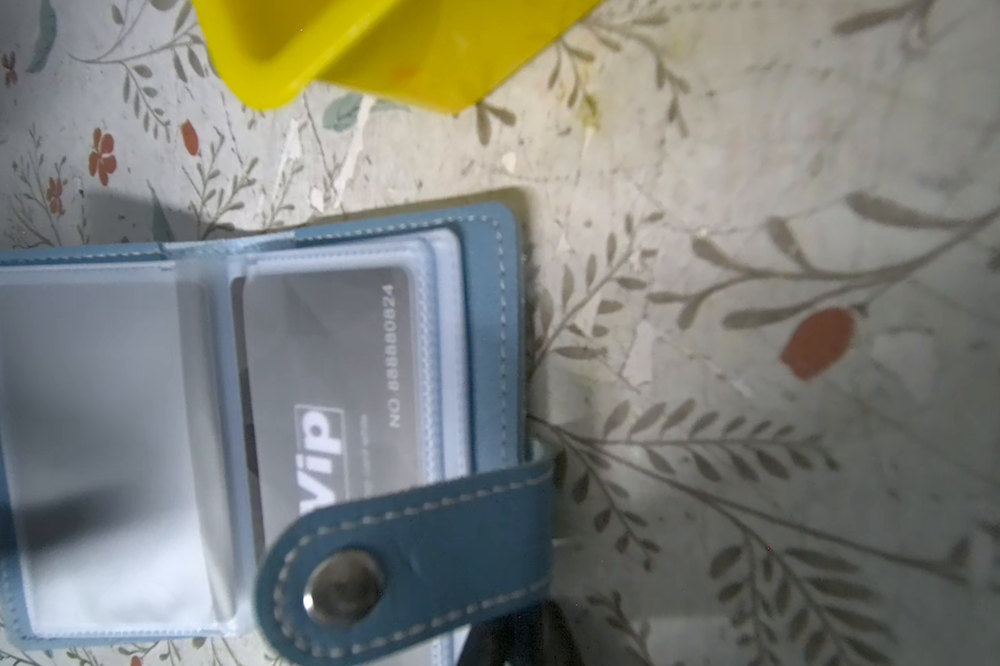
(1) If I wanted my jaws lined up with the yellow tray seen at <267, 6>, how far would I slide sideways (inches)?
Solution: Left by 1.4 inches.
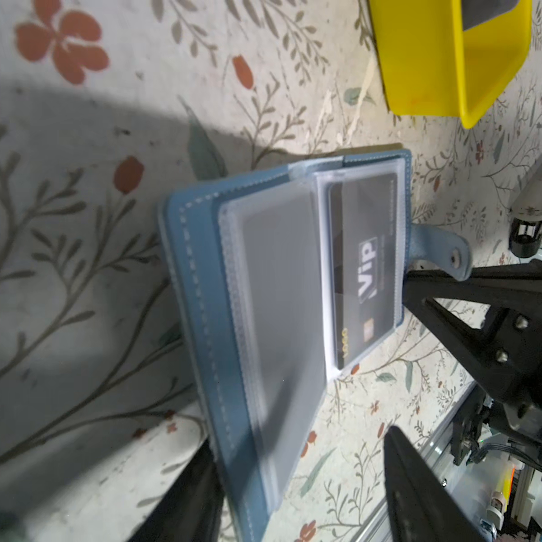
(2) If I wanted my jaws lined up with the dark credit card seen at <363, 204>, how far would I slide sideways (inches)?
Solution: Right by 1.1 inches.
